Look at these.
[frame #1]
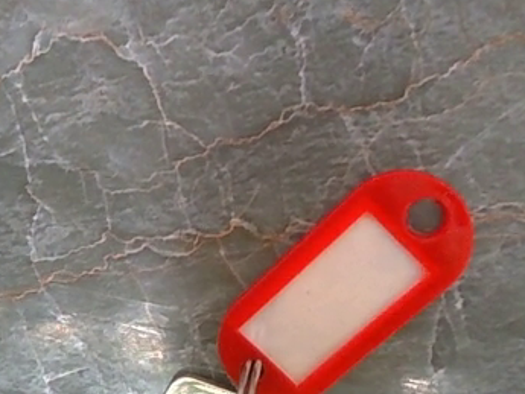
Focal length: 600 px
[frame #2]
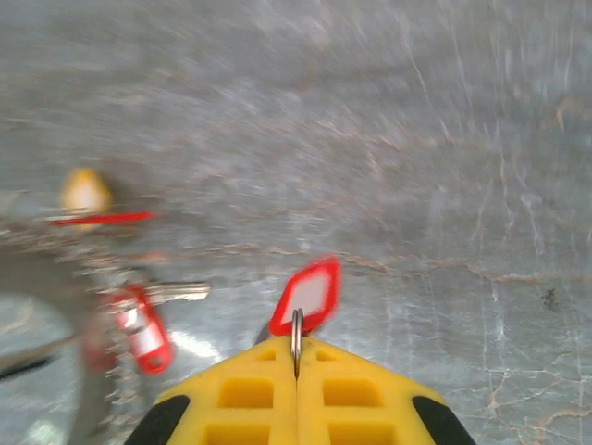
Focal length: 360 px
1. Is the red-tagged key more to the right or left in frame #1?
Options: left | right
right
